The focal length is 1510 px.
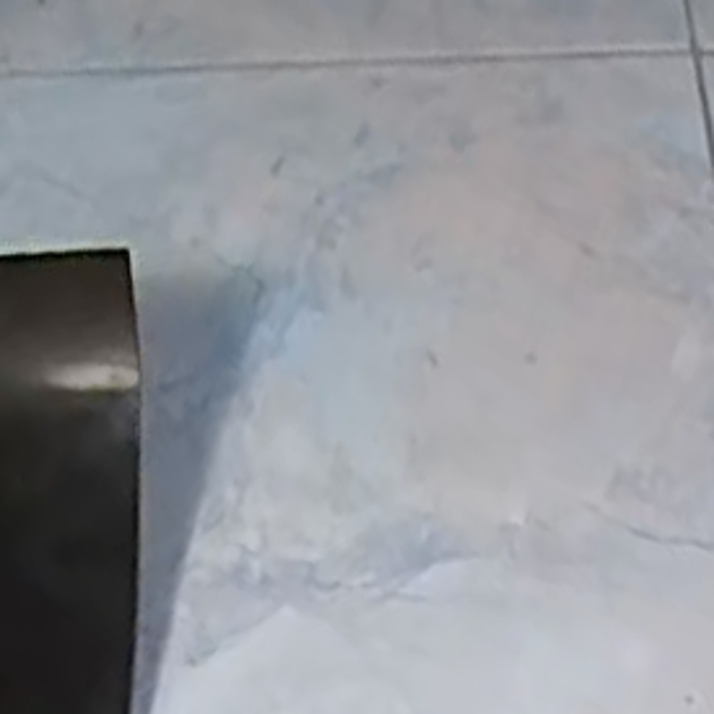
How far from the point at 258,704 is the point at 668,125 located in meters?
0.269

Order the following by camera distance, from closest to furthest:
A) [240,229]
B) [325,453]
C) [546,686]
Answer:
[546,686] < [325,453] < [240,229]

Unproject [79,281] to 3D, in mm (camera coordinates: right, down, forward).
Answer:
(-77, -21, 435)

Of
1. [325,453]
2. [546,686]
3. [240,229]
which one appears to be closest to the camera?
[546,686]

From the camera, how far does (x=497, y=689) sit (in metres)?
0.421

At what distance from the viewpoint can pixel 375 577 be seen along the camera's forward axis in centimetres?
44.9

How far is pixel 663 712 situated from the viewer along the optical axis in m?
0.410

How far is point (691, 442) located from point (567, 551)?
0.055 metres

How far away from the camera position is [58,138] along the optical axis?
58.9cm

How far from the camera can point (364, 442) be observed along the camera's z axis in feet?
1.570

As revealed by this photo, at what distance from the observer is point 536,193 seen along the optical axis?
54.3 centimetres

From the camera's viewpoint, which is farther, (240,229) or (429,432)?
(240,229)

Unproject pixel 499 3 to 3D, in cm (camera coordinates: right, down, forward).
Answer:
(5.8, -14.3, 61.9)

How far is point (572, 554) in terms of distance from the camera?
44.7 centimetres

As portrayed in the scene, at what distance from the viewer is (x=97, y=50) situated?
623 mm

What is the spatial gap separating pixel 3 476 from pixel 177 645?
0.226ft

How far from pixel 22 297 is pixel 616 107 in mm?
246

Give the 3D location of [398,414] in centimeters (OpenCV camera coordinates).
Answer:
(1.3, 1.8, 48.4)

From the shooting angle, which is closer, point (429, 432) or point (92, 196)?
point (429, 432)

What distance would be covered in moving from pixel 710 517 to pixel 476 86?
21.7 centimetres

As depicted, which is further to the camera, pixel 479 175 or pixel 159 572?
pixel 479 175

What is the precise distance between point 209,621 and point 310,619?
29 mm

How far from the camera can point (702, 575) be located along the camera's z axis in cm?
43.7
